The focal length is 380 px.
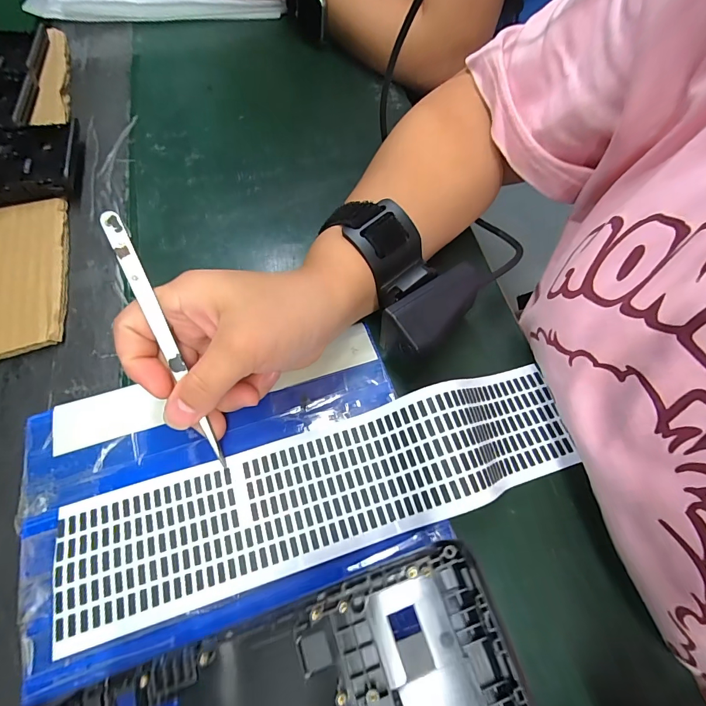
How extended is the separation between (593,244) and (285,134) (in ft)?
0.911

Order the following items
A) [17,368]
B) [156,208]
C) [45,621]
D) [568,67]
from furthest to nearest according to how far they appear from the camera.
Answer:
1. [156,208]
2. [17,368]
3. [568,67]
4. [45,621]

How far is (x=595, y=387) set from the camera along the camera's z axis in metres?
0.188

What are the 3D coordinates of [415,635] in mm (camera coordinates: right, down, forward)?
(22, 97, 131)

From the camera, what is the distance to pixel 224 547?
191 millimetres

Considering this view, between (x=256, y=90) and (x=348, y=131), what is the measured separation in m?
0.113

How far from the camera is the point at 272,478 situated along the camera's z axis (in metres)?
0.205

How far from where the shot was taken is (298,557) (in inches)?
7.45

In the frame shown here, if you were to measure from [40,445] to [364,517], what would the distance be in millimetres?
183

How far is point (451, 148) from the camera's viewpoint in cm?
24.1

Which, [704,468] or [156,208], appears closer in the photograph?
[704,468]

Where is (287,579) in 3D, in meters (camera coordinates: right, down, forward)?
(-0.032, 0.110, 0.186)

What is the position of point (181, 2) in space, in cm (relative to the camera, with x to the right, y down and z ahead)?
(-18.3, -37.4, 40.9)

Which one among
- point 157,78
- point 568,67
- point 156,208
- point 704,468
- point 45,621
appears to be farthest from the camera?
point 157,78

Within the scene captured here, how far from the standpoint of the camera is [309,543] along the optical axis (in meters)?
0.193

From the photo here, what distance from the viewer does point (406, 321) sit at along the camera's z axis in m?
0.212

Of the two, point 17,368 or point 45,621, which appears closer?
point 45,621

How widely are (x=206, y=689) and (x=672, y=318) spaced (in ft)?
0.747

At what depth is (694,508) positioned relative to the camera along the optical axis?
148mm

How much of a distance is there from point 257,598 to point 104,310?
206 millimetres

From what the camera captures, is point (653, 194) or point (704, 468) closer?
point (704, 468)

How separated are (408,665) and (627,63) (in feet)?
0.889

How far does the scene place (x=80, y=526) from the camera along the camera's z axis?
0.192m
